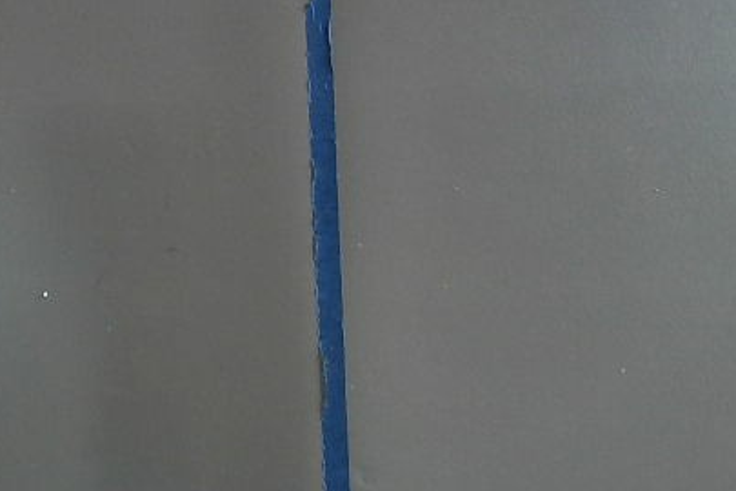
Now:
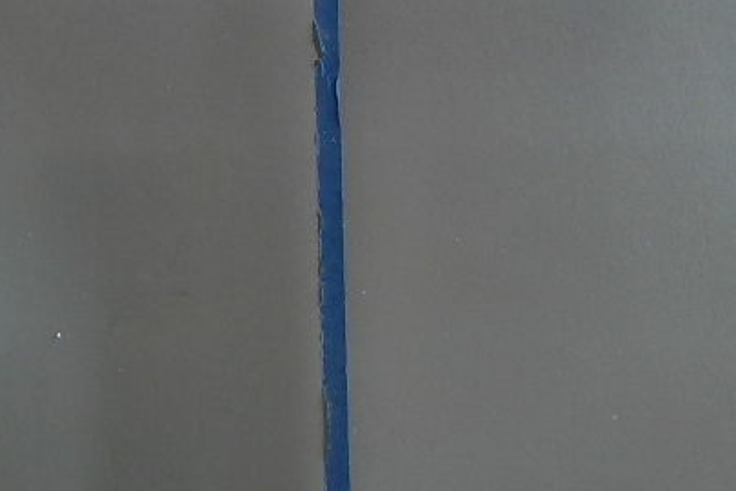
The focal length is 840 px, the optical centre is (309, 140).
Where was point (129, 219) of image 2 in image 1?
[115, 172]
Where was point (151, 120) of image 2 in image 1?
[136, 70]
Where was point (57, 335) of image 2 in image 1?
[43, 294]
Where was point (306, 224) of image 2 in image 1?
[298, 175]
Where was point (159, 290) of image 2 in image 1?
[147, 245]
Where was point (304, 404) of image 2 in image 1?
[299, 361]
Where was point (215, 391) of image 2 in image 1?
[207, 349]
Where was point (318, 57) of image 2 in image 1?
out of view
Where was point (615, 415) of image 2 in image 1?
[623, 368]
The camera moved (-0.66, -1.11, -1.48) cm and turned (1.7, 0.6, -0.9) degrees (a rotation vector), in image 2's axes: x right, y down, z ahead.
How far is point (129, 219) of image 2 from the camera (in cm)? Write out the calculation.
Same point in image 1: (115, 172)
Lens distortion: small
With the camera's turn undone = (115, 172) rotated by (-1.7, -0.6, 0.9) degrees = (105, 194)
Shift in y = 194 - 219 = -25 px
Pixels from centre = 194 - 140 = 54 px
Depth = (focal length * move down - pixels from centre * move ahead) / shift = (840 * (-1.11) - 54 * (-1.48)) / (-25) = (-932.4 - (-79.92)) / (-25) = -852.48 / (-25) = 34.1 cm
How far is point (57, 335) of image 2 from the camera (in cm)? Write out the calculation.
Same point in image 1: (43, 294)
Lens distortion: small
With the camera's turn undone = (43, 294) rotated by (-1.7, -0.6, 0.9) degrees = (29, 316)
Shift in x = 29 - 57 = -28 px
Pixels from centre = 29 - 309 = -280 px
Depth = (focal length * move right - pixels from centre * move ahead) / shift = (840 * (-0.66) - (-280) * (-1.48)) / (-28) = (-554.4 - 414.4) / (-28) = -968.8 / (-28) = 34.6 cm
